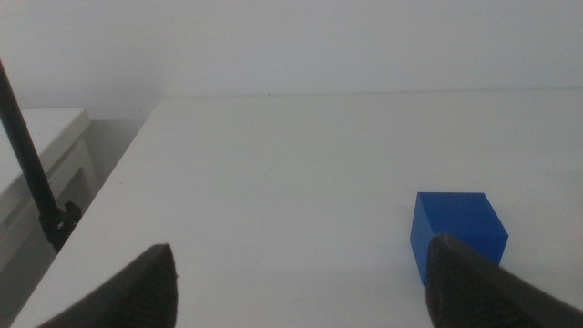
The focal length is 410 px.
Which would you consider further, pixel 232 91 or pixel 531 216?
pixel 232 91

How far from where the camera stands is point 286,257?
0.345 m

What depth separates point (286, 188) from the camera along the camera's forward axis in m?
0.429

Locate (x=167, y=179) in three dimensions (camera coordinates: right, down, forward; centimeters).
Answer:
(-13.6, 1.7, 45.3)

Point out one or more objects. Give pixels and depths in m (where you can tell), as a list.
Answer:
- white shelf (56, 146): 0.544 m
- blue cube (458, 232)

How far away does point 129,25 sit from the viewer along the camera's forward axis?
578 mm

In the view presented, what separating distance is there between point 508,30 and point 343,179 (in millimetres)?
345

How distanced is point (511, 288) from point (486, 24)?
57.5cm

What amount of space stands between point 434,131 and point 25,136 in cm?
45.8

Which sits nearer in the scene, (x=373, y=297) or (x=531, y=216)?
(x=373, y=297)

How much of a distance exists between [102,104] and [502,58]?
59.9cm

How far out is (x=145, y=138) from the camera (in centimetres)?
53.6

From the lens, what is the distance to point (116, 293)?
0.089m

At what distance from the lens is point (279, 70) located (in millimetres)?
609

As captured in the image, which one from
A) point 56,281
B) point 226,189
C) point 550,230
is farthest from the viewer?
point 226,189

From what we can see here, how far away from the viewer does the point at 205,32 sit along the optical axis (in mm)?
581

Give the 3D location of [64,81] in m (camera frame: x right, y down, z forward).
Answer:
(-0.341, -0.124, 0.624)

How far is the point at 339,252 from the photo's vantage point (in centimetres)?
34.7
